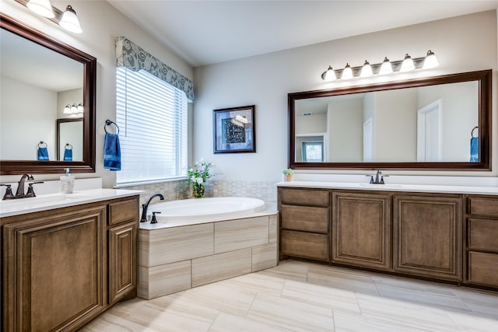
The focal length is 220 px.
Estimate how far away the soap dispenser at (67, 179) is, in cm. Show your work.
Opposite edges: (67, 168), (67, 194)
True span ≈ 19.2 cm
Span in pixels = 194 − 168 = 26 px
Depth = focal length × true span ÷ span in pixels = 220 × 19.2 ÷ 26 = 162.5 cm
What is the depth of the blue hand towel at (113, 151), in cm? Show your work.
Opposite edges: (113, 133), (112, 170)
True span ≈ 34.8 cm
Span in pixels = √((113 − 112)² + (170 − 133)²) = 37 px
Depth = focal length × true span ÷ span in pixels = 220 × 34.8 ÷ 37 = 206.9 cm
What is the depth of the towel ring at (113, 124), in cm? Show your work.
Opposite edges: (103, 128), (119, 128)
True span ≈ 14.9 cm
Span in pixels = 119 − 103 = 16 px
Depth = focal length × true span ÷ span in pixels = 220 × 14.9 ÷ 16 = 204.9 cm
